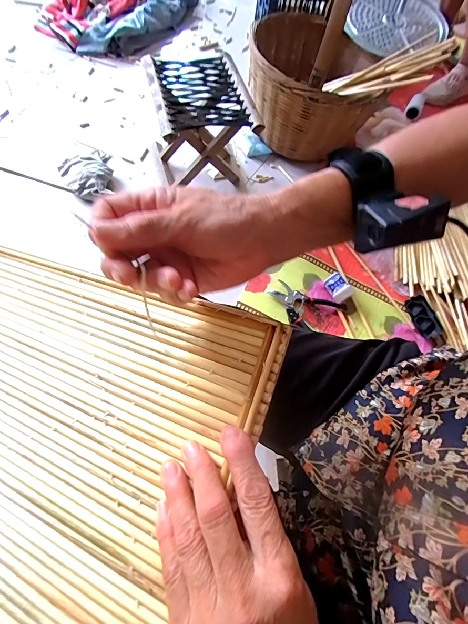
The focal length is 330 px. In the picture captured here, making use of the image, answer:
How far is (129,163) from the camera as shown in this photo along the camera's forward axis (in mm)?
932

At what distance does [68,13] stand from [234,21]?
561 millimetres

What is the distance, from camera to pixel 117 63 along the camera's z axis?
107.2 cm

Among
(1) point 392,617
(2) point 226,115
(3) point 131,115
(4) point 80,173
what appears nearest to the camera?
(1) point 392,617

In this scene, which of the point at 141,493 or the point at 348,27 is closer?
the point at 141,493

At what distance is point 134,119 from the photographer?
1001 millimetres

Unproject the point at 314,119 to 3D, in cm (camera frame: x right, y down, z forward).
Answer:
(20.3, -48.7, 83.7)

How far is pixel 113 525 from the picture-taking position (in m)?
0.230

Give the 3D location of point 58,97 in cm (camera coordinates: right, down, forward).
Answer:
(-52.6, -64.5, 99.3)

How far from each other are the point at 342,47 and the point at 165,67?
53.6 cm

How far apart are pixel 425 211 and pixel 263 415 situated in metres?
0.180

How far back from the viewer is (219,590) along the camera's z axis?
17.4 centimetres

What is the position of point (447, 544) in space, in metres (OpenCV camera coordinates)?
(0.115, 0.125, 0.179)

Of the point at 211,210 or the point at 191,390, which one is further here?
the point at 191,390

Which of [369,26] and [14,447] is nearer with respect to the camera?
[14,447]

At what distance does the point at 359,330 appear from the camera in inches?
31.74

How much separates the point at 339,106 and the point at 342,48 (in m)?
0.298

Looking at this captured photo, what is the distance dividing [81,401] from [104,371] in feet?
0.099

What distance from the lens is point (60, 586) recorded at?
0.725ft

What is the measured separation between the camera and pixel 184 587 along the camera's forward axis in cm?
18.3

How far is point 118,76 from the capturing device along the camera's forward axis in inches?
41.45

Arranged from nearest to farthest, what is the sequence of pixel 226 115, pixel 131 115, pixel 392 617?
pixel 392 617 < pixel 226 115 < pixel 131 115
